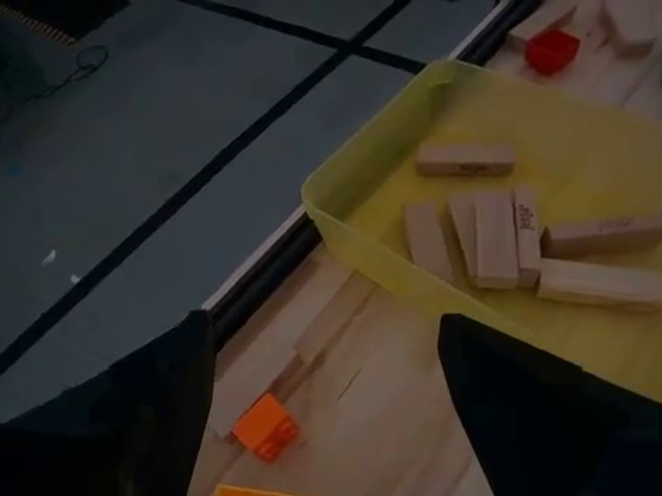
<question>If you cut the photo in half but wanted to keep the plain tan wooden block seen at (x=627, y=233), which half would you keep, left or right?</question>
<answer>Right</answer>
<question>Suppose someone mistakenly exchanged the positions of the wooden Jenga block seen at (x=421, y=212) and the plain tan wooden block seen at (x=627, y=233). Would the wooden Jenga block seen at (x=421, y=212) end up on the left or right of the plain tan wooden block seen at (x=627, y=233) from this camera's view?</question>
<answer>Right</answer>
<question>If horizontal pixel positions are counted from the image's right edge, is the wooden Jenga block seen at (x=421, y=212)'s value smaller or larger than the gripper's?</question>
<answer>Smaller</answer>
